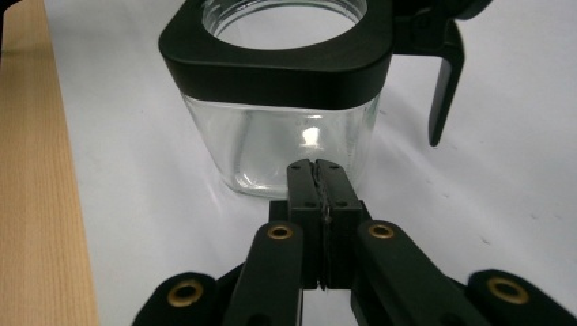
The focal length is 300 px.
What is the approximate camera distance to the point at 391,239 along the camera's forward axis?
0.067 m

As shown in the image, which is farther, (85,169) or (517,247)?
(85,169)

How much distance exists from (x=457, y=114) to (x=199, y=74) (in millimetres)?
158

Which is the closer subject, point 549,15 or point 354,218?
point 354,218

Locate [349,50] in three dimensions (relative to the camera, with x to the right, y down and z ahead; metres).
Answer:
(0.018, -0.032, 0.085)

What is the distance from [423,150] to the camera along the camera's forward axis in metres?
0.166

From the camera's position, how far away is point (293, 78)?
0.085m

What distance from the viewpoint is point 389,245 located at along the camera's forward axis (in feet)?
0.212

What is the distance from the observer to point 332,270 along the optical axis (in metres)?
0.077

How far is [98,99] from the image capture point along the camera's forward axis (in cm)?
20.8

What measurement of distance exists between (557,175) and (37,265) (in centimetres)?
26.7

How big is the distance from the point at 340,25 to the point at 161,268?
0.218 metres

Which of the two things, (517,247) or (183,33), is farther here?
(517,247)

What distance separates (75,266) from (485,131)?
0.231 m

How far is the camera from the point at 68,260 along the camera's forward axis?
0.146 m

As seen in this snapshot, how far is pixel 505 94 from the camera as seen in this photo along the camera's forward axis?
0.186 m

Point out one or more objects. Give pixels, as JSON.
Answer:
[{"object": "glass wall", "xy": [286, 146]}]

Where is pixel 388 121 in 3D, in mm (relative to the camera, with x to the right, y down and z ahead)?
(61, -25, 179)
